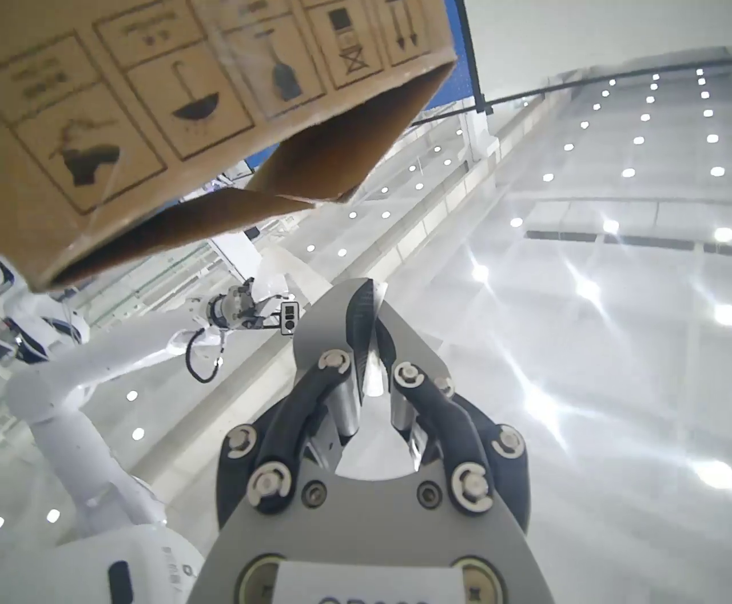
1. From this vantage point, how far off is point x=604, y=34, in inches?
Approximately 51.7 inches
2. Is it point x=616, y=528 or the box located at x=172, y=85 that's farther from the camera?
Point x=616, y=528
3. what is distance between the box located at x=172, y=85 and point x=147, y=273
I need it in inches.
Approximately 300.8 inches
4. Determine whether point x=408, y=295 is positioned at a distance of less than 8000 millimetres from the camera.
Yes
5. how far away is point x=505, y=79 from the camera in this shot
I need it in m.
Approximately 1.778 metres
